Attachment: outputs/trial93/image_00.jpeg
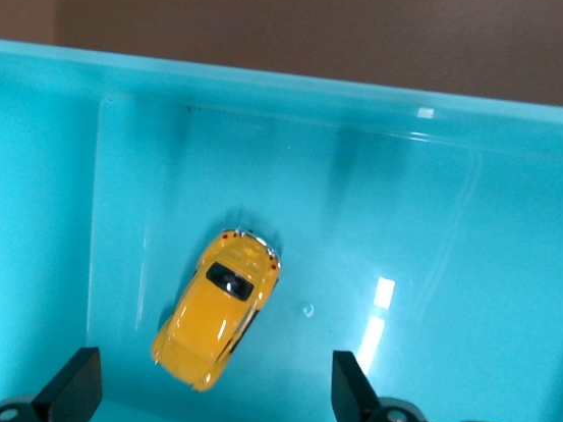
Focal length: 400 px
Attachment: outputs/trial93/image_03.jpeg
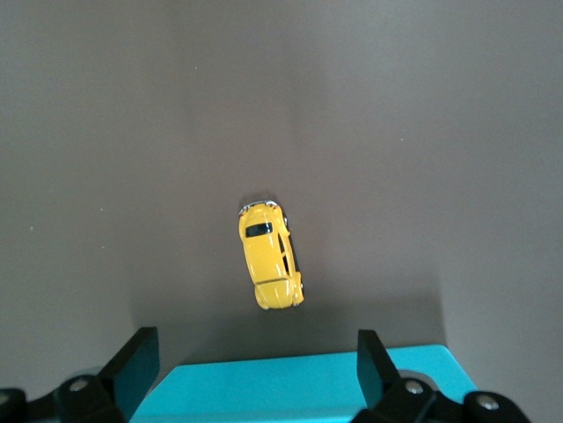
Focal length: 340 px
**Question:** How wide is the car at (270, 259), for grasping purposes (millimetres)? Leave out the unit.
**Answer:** 48

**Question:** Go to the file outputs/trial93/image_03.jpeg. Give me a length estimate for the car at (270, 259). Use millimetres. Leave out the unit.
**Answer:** 106

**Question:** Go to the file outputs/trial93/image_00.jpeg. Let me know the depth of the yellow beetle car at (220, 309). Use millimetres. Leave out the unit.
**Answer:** 215

